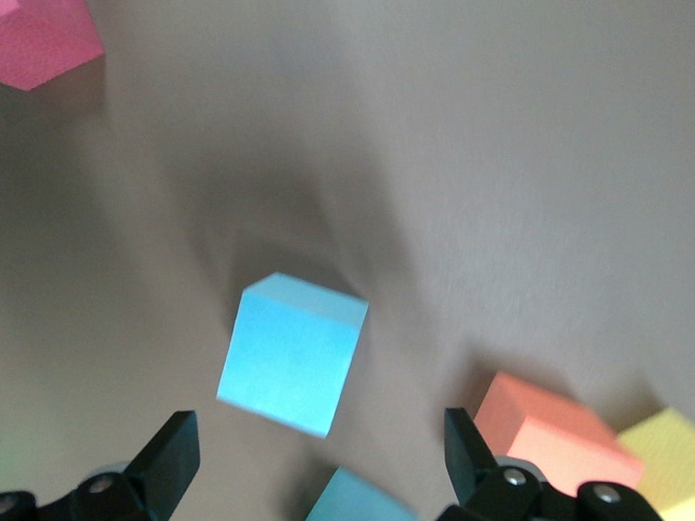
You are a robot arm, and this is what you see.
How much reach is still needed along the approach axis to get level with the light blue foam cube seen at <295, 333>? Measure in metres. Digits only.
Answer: 0.044
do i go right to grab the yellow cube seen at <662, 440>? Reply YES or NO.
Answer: YES
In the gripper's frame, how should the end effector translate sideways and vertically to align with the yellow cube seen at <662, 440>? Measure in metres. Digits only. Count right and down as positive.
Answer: +0.185, +0.047
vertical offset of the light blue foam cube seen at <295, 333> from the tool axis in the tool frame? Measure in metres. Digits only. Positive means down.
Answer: -0.020
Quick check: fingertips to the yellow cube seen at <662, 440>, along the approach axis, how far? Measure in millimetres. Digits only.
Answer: 61
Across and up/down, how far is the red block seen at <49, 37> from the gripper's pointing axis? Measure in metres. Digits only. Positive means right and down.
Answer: -0.153, -0.174
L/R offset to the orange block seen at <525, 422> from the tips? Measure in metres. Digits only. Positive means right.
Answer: +0.095
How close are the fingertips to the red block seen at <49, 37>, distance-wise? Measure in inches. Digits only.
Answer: 9.7
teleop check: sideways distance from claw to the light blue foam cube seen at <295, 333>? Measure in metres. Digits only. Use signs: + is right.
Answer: -0.015
